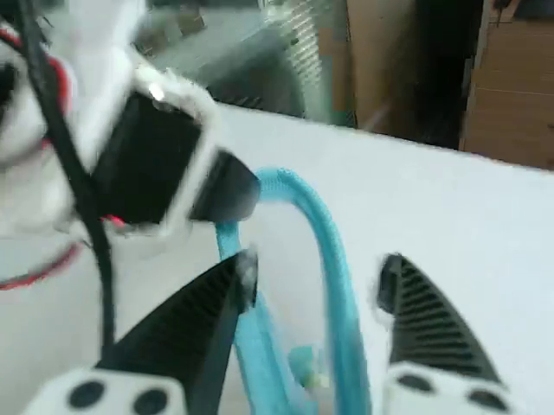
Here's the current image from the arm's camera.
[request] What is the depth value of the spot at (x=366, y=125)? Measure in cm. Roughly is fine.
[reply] 130 cm
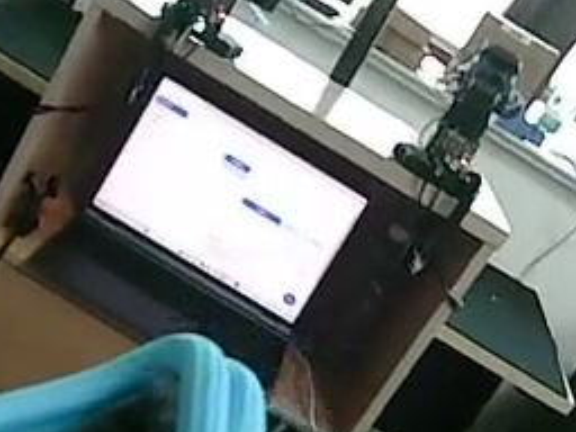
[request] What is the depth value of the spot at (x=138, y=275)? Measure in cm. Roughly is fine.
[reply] 135 cm
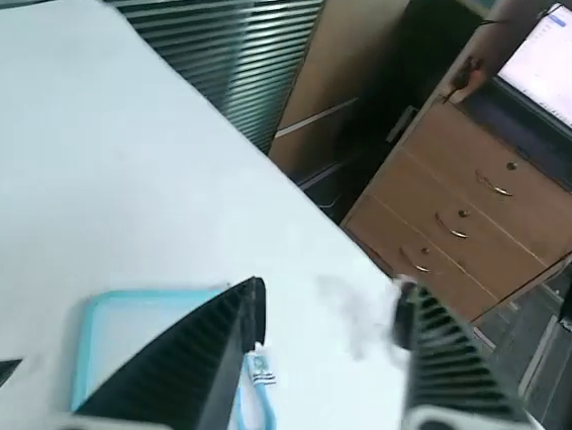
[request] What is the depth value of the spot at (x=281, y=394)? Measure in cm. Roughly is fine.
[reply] 40 cm
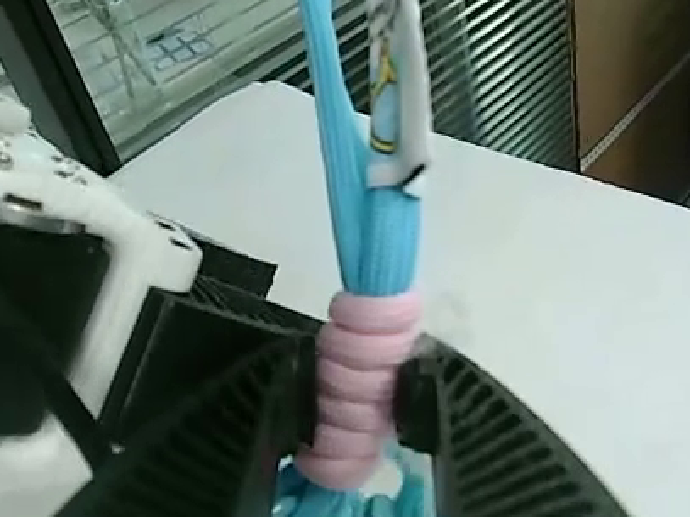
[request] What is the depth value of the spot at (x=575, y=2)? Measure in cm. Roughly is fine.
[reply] 113 cm
